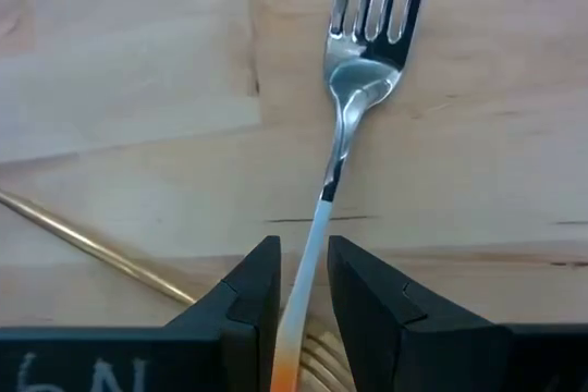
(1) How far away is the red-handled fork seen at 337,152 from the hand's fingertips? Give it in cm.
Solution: 3.6 cm, roughly.
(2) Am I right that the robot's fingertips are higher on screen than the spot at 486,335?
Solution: Yes.
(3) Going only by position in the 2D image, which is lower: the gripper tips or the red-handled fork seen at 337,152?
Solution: The gripper tips are lower in the 2D image.
